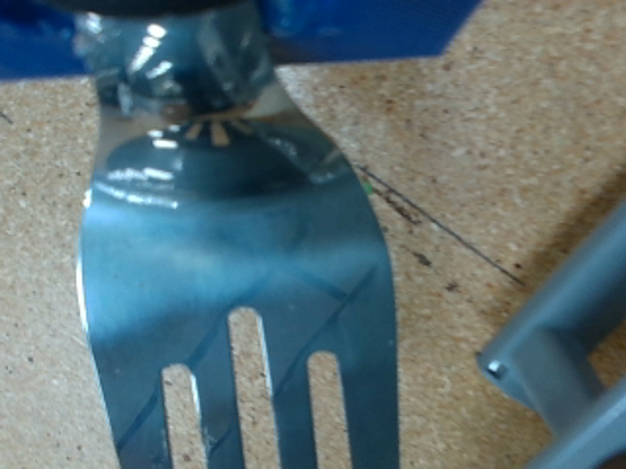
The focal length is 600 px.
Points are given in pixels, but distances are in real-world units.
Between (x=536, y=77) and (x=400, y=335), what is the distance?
0.09 metres

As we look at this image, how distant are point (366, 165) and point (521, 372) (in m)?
0.07

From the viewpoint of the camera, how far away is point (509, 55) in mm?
161

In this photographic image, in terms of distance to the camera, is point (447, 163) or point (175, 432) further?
point (175, 432)

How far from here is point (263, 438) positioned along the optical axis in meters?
0.21

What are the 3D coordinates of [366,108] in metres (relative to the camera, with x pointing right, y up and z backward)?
(0.013, 0.035, -0.169)

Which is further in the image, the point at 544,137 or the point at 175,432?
the point at 175,432

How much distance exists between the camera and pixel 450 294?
0.18 metres

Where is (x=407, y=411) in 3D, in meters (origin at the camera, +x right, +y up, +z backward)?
(0.028, -0.060, -0.200)

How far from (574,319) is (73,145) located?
149 mm

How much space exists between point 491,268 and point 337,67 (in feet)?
0.25

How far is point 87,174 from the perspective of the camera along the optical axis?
7.22 inches

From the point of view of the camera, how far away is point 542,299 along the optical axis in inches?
6.13

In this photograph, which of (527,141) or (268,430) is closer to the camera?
(527,141)

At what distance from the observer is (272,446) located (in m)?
0.21

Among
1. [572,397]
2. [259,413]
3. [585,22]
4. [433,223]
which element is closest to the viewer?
[572,397]

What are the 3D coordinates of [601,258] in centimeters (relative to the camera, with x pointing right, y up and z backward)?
(6.9, -0.7, -14.9)

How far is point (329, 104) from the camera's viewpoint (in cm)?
16.9

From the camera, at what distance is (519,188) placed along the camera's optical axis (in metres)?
0.17

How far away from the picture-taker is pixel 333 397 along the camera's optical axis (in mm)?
201

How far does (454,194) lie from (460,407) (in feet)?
0.24

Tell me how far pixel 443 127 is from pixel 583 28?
43mm

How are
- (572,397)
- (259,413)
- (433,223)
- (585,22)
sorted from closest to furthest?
(572,397)
(585,22)
(433,223)
(259,413)
